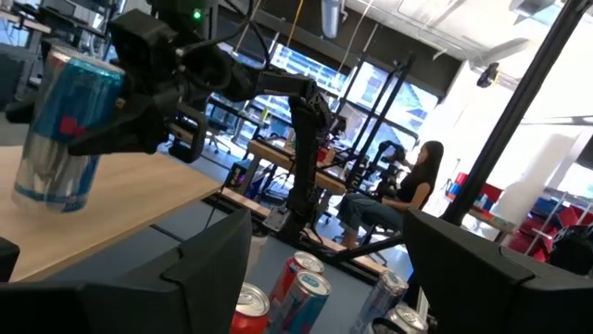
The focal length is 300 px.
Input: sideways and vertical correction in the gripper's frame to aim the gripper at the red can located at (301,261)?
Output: It's 0.008m to the left and 0.252m down in the gripper's frame.
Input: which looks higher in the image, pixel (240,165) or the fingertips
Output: In the image, pixel (240,165) appears higher than the fingertips.
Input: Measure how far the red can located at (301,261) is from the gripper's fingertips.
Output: The gap is 0.401m.
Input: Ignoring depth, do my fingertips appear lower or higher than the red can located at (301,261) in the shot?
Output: The fingertips are higher in the shot.
